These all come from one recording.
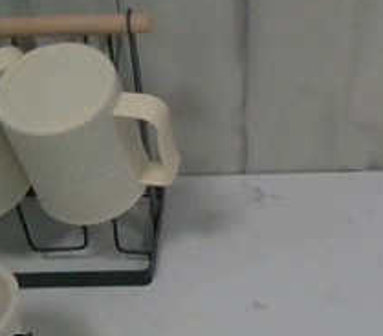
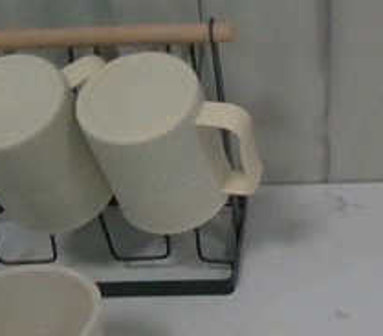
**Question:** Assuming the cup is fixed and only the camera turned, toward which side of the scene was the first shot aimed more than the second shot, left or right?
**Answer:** Right.

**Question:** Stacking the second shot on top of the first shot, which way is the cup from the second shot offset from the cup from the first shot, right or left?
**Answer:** Right.

